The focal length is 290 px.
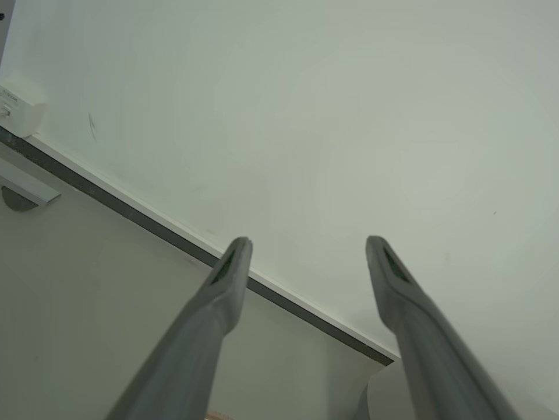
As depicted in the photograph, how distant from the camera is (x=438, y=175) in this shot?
2.068 feet

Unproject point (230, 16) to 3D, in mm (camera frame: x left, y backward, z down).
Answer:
(91, -540, -359)

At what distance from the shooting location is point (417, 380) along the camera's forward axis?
6.2 cm

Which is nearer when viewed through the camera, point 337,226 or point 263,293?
point 337,226

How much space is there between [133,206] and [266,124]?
0.398m

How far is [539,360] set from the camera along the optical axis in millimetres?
873

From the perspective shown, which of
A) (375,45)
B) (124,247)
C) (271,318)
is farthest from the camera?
(271,318)

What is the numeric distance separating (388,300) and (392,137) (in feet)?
1.958

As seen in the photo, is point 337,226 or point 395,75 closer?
point 395,75

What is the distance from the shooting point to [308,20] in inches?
20.78

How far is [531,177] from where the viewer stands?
1.980 ft

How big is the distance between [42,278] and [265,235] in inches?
18.22

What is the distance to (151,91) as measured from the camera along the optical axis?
616 mm

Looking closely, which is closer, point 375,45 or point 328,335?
point 375,45

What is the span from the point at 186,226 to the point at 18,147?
40.7cm

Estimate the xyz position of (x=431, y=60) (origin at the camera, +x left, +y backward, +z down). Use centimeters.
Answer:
(-29.4, -53.1, -29.1)

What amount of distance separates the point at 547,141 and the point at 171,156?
2.766ft

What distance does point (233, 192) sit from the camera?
0.704m

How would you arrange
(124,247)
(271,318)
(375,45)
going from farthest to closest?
(271,318)
(124,247)
(375,45)

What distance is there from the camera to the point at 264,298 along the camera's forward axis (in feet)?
2.788

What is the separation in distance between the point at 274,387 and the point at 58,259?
54.1 centimetres

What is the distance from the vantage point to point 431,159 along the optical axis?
0.617 m

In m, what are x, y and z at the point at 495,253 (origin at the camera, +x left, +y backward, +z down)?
(-0.582, -0.704, 0.116)
